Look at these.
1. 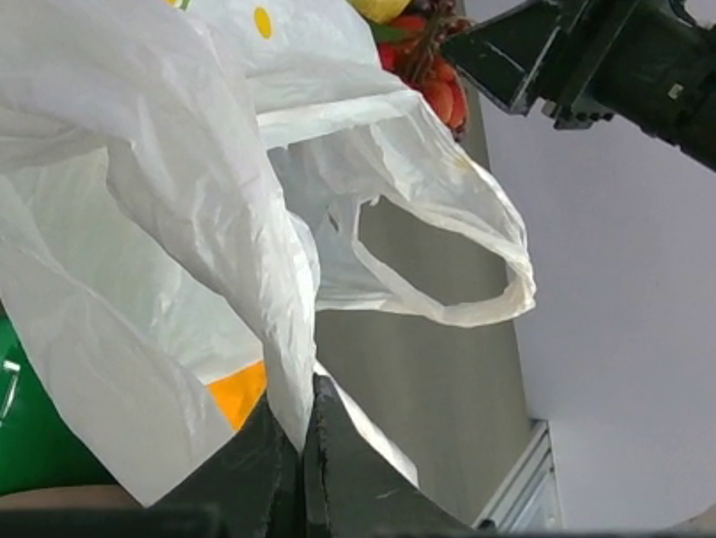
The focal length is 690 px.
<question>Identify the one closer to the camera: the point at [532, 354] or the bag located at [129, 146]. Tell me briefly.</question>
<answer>The bag located at [129, 146], it seems.</answer>
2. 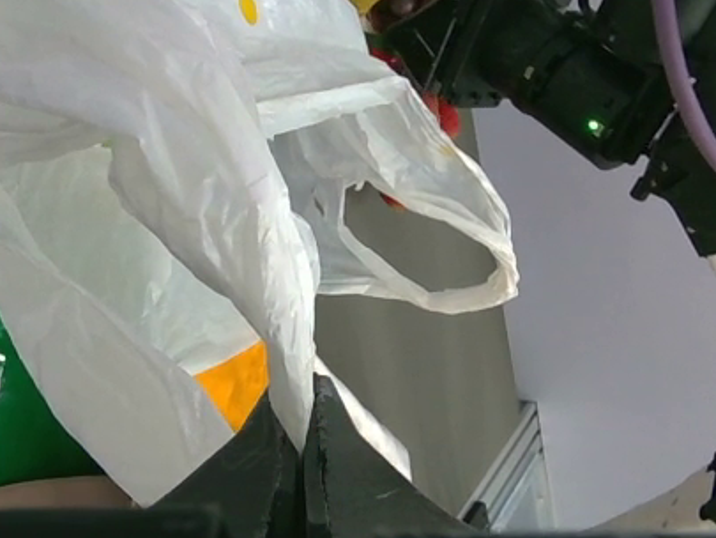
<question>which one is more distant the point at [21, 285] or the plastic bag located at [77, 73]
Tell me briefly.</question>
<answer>The point at [21, 285] is the more distant one.</answer>
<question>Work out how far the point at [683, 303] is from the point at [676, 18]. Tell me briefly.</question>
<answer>I get 0.556 m.</answer>
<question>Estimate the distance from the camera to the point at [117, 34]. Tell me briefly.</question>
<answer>Roughly 0.116 m.</answer>
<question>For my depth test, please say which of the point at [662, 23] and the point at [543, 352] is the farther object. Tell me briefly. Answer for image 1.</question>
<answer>The point at [543, 352] is the more distant one.</answer>
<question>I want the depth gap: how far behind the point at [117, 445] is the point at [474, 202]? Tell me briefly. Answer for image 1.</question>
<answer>0.078 m more distance.</answer>
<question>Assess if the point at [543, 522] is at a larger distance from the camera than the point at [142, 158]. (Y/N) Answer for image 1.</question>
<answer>Y</answer>
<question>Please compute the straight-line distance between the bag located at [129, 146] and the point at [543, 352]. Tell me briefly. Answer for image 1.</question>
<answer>Around 0.876 m.</answer>
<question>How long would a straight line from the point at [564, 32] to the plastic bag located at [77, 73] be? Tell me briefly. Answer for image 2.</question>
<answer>Somewhere around 0.361 m.</answer>
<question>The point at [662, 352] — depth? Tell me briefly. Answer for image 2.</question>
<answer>Roughly 0.863 m.</answer>
